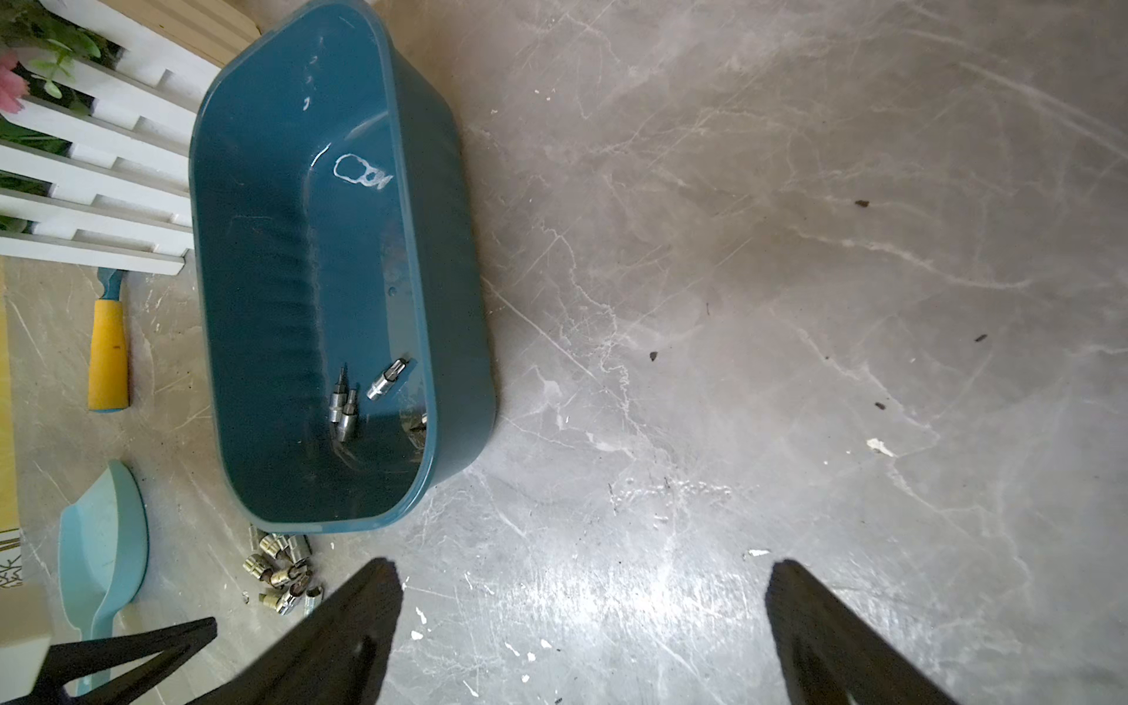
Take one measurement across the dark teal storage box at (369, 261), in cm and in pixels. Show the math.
Physical span ≈ 16.8 cm
Endpoints: (199, 284), (473, 248)
Span in the image = √((473 - 199)² + (284 - 248)²) = 276 px
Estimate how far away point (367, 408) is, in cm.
27.4
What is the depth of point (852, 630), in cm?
7.0
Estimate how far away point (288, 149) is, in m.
0.27
